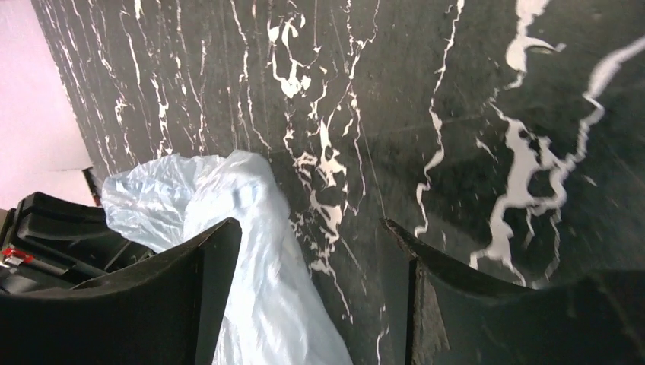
The trash bag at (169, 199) sits 17.7 centimetres from the gripper's fingertips.
